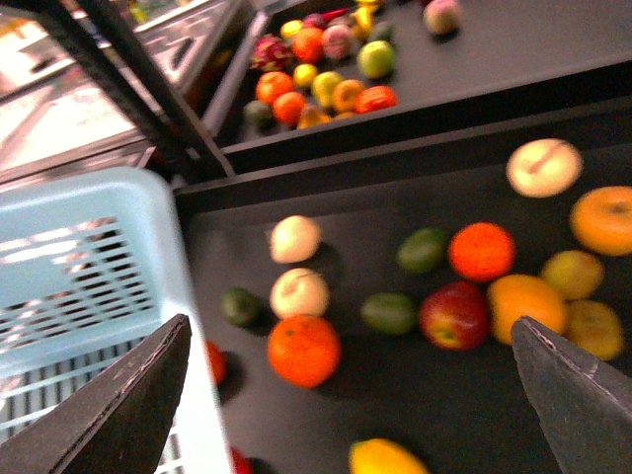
Q: Tell me how far into the scene pixel 627,261 sits, measured from the camera. Give it in inches.
A: 18.9
Q: Does pixel 346,98 or pixel 400,350 sit farther from the camera?
A: pixel 346,98
Q: Along the viewing direction, how far away is pixel 24,295, in inches?
A: 12.5
Q: which is deeper pixel 38,23 or pixel 216,211
A: pixel 216,211
Q: Can you tell how far pixel 299,299 is from the camera, in inches?
A: 22.2
